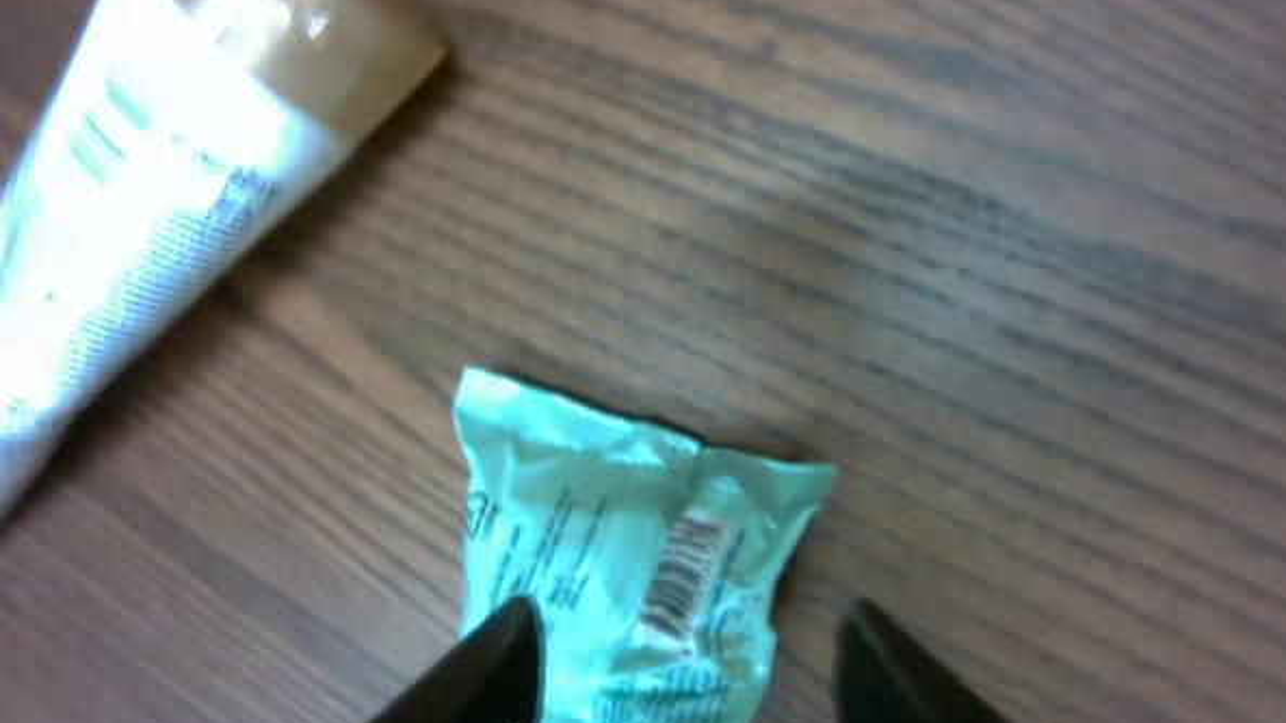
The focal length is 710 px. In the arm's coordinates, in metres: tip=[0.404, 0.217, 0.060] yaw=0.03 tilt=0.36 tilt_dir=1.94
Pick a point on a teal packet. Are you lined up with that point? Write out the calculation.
Teal packet: at (637, 524)
Spot straight below the gripper: (715, 529)
Offset right in the image ≈ -0.016 m
Offset up in the image ≈ 0.001 m
Image right, in the arm's axes = (cos(yaw), sin(yaw)) = (cos(0.03), sin(0.03)) = (1.000, 0.030)
Image up, in the arm's axes = (-sin(yaw), cos(yaw)) = (-0.030, 1.000)
Move = offset right × image right + offset up × image up = -0.016 × (1.000, 0.030) + 0.001 × (-0.030, 1.000) = (-0.016, 0.001) m
Target = tip + move = (0.404, 0.217) + (-0.016, 0.001) = (0.388, 0.218) m
Distance to move = √((-0.016)² + 0.001²) = 0.016 m
Lined up (within 0.02 m)? 0.016 < 0.02, so yes
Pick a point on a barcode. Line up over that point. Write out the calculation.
Barcode: at (696, 546)
Spot straight below the gripper: (715, 529)
Offset right in the image ≈ -0.004 m
Offset up in the image ≈ -0.003 m
Image right, in the arm's axes = (cos(yaw), sin(yaw)) = (cos(0.03), sin(0.03)) = (1.000, 0.030)
Image up, in the arm's axes = (-sin(yaw), cos(yaw)) = (-0.030, 1.000)
Move = offset right × image right + offset up × image up = -0.004 × (1.000, 0.030) + (-0.003) × (-0.030, 1.000) = (-0.004, -0.003) m
Target = tip + move = (0.404, 0.217) + (-0.004, -0.003) = (0.400, 0.214) m
Distance to move = √((-0.004)² + (-0.003)²) = 0.005 m
Lined up already (within 0.02 m)? 0.005 < 0.02, so yes
